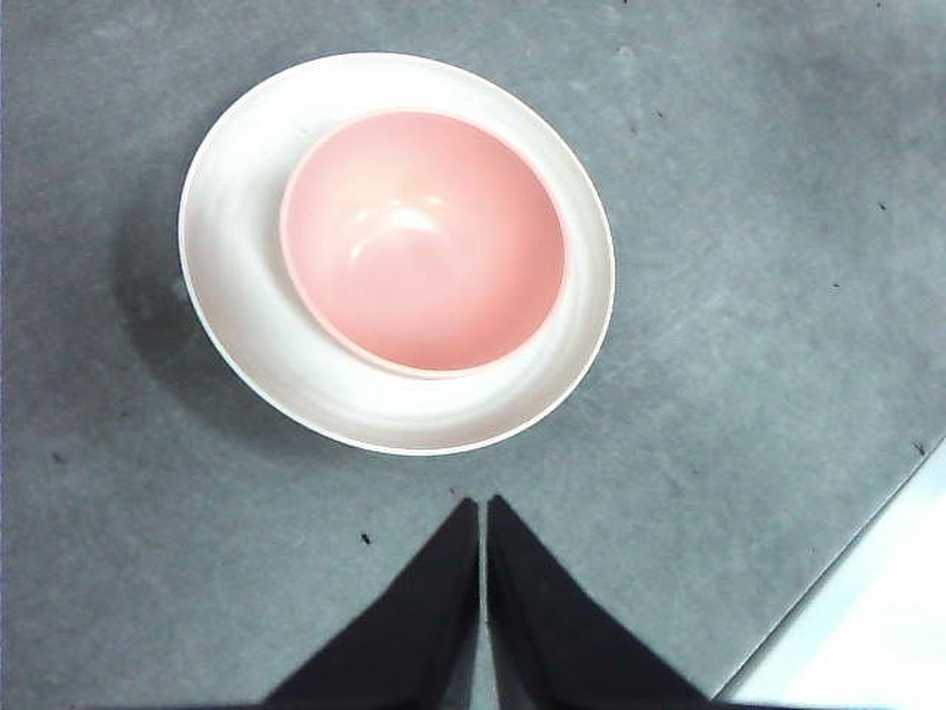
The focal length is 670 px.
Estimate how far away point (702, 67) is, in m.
0.436
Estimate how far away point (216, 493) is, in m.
0.277
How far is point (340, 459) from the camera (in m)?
0.297
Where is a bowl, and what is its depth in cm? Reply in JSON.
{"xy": [422, 232], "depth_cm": 33.4}
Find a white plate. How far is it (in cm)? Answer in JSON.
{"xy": [356, 403], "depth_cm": 28.6}
